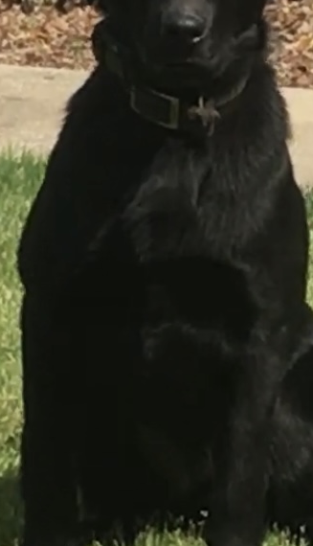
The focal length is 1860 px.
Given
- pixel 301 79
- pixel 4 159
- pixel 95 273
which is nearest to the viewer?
pixel 95 273

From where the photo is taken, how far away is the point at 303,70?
29.9ft

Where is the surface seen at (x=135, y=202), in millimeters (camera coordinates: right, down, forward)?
(-41, -135, 3587)

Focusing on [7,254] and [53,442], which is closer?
[53,442]

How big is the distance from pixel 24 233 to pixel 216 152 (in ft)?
1.41

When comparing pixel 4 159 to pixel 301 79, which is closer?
pixel 4 159

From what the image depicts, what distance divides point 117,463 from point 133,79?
0.82 meters

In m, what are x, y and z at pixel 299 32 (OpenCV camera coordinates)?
(0.74, -1.25, 9.65)

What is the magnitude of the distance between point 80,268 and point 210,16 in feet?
1.76

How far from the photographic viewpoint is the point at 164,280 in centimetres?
355

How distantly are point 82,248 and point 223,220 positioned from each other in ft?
0.91

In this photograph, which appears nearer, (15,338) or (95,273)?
(95,273)

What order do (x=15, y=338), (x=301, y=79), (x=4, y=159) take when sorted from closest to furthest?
(x=15, y=338), (x=4, y=159), (x=301, y=79)

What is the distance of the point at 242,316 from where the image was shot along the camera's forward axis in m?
3.58

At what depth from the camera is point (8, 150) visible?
7434 millimetres

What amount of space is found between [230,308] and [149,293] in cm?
16

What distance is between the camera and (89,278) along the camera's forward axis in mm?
3561

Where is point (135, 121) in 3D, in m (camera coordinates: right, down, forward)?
(-0.04, -0.30, 3.66)

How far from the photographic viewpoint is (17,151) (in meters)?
7.49

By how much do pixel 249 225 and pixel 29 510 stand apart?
0.75 metres

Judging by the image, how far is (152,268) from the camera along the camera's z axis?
3537 mm

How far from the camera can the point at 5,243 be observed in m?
6.21

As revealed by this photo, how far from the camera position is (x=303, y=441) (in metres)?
3.89
